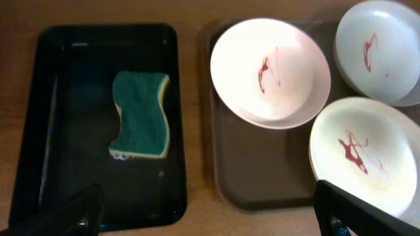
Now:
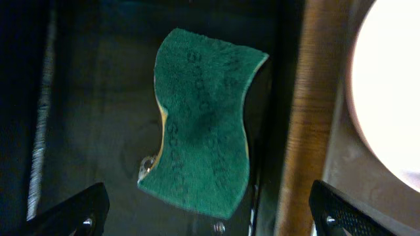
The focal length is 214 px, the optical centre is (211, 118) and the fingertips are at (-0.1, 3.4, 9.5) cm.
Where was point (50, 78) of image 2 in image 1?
[54, 109]
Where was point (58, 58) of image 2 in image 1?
[58, 99]
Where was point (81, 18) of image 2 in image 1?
[72, 78]
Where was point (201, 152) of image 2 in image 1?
[141, 125]
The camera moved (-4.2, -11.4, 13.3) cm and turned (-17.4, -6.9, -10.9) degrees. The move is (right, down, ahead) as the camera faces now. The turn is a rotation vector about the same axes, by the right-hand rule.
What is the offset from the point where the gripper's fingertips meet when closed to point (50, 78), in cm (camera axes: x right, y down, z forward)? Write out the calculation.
Same point in image 1: (54, 109)
Lens distortion: small
Corrected for the turn = (54, 109) rotated by (17.4, 6.9, 10.9) degrees = (91, 17)
Shift in y = 17 − 78 = -61 px
Pixels from centre = 17 − 118 = -101 px
Depth = (focal length × move down − pixels from centre × move ahead) / shift = (214 × (-11.4) − (-101) × 13.3) / (-61) = (-2439.6 − (-1343.3)) / (-61) = -1096.3 / (-61) = 18.0 cm
Right of the camera ≈ -13.7 cm
Down from the camera ≈ -3.4 cm
From the fingertips = (right, down, depth) − fingertips = (-13.7, -3.4, 18.0) − (-0.1, 3.4, 9.5) = (-13.6, -6.8, 8.5) cm
Would closing now pinch that exact spot? no
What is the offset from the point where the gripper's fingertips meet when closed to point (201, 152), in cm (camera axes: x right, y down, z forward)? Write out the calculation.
Same point in image 1: (141, 125)
Lens distortion: small
Corrected for the turn = (141, 125) rotated by (17.4, 6.9, 10.9) degrees = (172, 48)
Shift in y = 48 − 152 = -104 px
Pixels from centre = 48 − 118 = -70 px
Depth = (focal length × move down − pixels from centre × move ahead) / shift = (214 × (-11.4) − (-70) × 13.3) / (-104) = (-2439.6 − (-931)) / (-104) = -1508.6 / (-104) = 14.5 cm
Right of the camera = (x − centre x) × depth / focal length = (201 − 211) × 14.5 / 214 = -0.7 cm
Down from the camera = (y − centre y) × depth / focal length = (152 − 118) × 14.5 / 214 = 2.3 cm
From the fingertips = (right, down, depth) − fingertips = (-0.7, 2.3, 14.5) − (-0.1, 3.4, 9.5) = (-0.6, -1.1, 5.0) cm
Would closing now pinch that exact spot? no
